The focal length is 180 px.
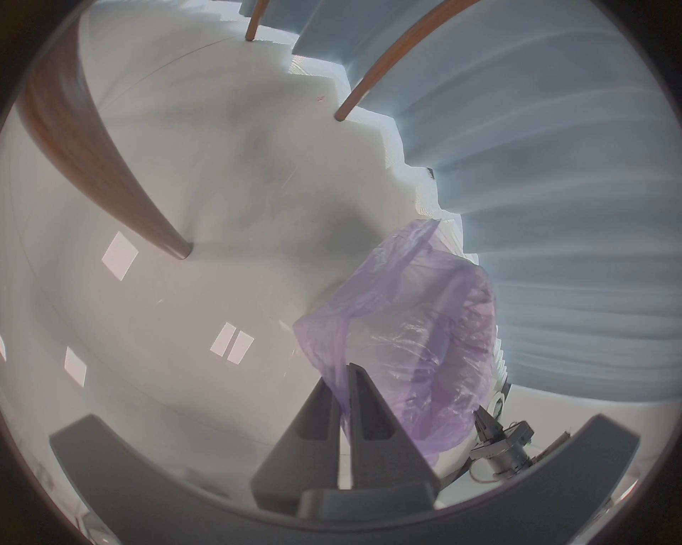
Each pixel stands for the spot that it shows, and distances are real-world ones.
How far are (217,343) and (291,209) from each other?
253mm

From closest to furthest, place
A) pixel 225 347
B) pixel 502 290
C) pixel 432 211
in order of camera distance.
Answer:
1. pixel 225 347
2. pixel 432 211
3. pixel 502 290

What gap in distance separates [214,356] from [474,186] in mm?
651

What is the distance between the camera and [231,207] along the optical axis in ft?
0.85

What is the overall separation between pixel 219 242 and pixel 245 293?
0.09 m

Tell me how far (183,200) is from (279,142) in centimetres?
19.5

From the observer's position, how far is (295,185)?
1.015 feet

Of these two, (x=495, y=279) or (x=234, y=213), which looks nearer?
(x=234, y=213)

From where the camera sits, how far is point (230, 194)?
10.10 inches

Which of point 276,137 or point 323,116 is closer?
point 276,137

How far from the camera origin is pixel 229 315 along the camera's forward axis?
25.7 cm

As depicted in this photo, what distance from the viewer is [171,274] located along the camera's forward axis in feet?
0.70

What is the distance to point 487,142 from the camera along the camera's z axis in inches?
11.44

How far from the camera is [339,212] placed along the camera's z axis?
1.164 feet

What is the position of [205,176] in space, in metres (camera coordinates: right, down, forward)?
(-0.217, -0.154, 0.233)

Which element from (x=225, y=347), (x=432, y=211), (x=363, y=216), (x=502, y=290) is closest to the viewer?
(x=225, y=347)

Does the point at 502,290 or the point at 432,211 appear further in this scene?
the point at 502,290

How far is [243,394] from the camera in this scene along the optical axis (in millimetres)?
258

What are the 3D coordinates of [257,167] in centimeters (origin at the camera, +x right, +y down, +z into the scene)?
(-14.3, -18.2, 27.5)

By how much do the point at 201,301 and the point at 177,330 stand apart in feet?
0.20

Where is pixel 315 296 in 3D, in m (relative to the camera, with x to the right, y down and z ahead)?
(-0.045, 0.042, 0.333)

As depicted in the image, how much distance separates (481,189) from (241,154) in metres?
0.53

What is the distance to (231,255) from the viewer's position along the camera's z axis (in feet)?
0.86
